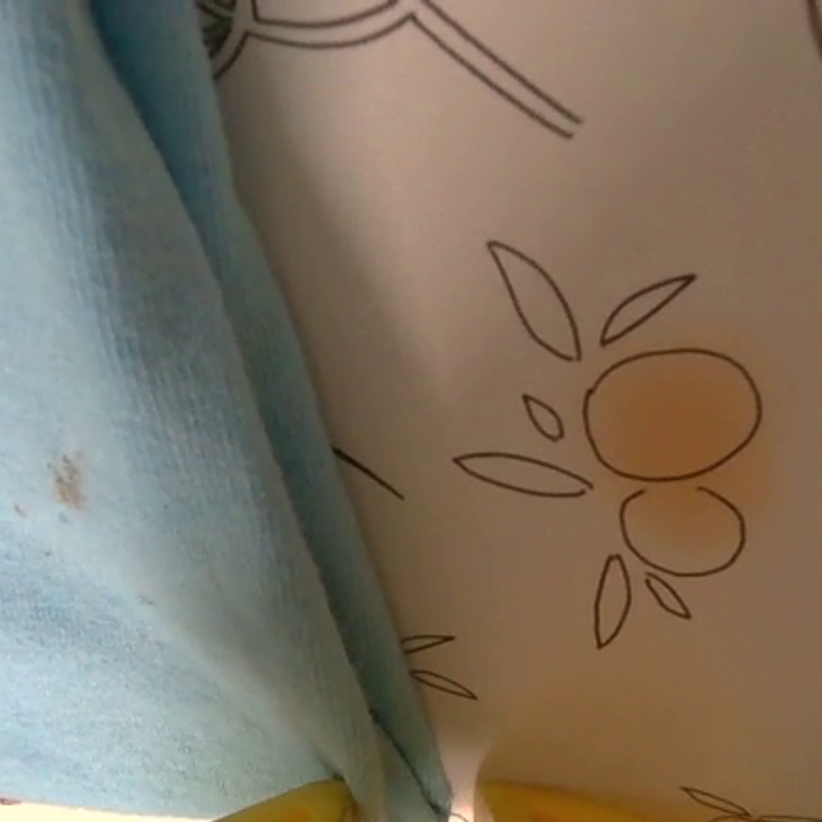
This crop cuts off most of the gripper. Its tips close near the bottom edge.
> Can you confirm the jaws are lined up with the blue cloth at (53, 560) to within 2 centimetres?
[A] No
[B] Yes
A
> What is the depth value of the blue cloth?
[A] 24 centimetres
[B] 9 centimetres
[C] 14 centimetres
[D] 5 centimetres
B
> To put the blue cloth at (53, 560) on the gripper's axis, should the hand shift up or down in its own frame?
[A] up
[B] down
A
